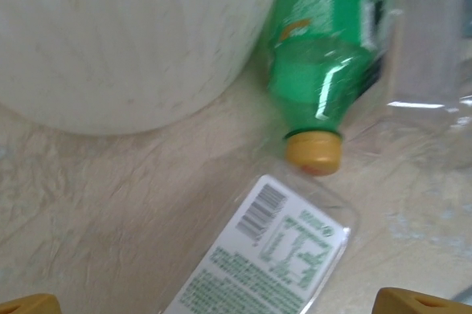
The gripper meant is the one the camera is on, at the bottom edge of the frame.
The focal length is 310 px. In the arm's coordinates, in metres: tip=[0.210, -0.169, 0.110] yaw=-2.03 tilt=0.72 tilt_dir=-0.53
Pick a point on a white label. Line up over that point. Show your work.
White label: at (256, 281)
Where the gripper would land: (206, 293)
Offset right in the image ≈ 0.025 m
Offset up in the image ≈ 0.006 m
Image right, in the arm's axes = (cos(yaw), sin(yaw)) = (cos(-2.03), sin(-2.03)) = (-0.443, -0.896)
Image up, in the arm's axes = (-sin(yaw), cos(yaw)) = (0.896, -0.443)
Move = offset right × image right + offset up × image up = 0.025 × (-0.443, -0.896) + 0.006 × (0.896, -0.443) = (-0.006, -0.025) m
Goal = tip + move = (0.210, -0.169) + (-0.006, -0.025) = (0.204, -0.194) m
Length of the move = √((-0.006)² + (-0.025)²) = 0.026 m
Lined up before moving (within 0.02 m)? 0.026 ≥ 0.02, so no
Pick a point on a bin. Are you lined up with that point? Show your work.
Bin: at (103, 65)
Where the gripper would land: (206, 293)
Offset right in the image ≈ -0.042 m
Offset up in the image ≈ 0.085 m
Image right, in the arm's axes = (cos(yaw), sin(yaw)) = (cos(-2.03), sin(-2.03)) = (-0.443, -0.896)
Image up, in the arm's axes = (-sin(yaw), cos(yaw)) = (0.896, -0.443)
Move = offset right × image right + offset up × image up = -0.042 × (-0.443, -0.896) + 0.085 × (0.896, -0.443) = (0.095, 0.000) m
Goal = tip + move = (0.210, -0.169) + (0.095, 0.000) = (0.305, -0.169) m
Length of the move = √(0.095² + 0.000²) = 0.095 m
Lined up (within 0.02 m)? 0.095 ≥ 0.02, so no
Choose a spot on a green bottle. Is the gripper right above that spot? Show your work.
Green bottle: at (323, 65)
Where the gripper would land: (206, 293)
Offset right in the image ≈ 0.061 m
Offset up in the image ≈ 0.116 m
Image right, in the arm's axes = (cos(yaw), sin(yaw)) = (cos(-2.03), sin(-2.03)) = (-0.443, -0.896)
Image up, in the arm's axes = (-sin(yaw), cos(yaw)) = (0.896, -0.443)
Move = offset right × image right + offset up × image up = 0.061 × (-0.443, -0.896) + 0.116 × (0.896, -0.443) = (0.077, -0.106) m
Goal = tip + move = (0.210, -0.169) + (0.077, -0.106) = (0.287, -0.275) m
Length of the move = √(0.077² + (-0.106)²) = 0.131 m
Lined up (within 0.02 m)? 0.131 ≥ 0.02, so no
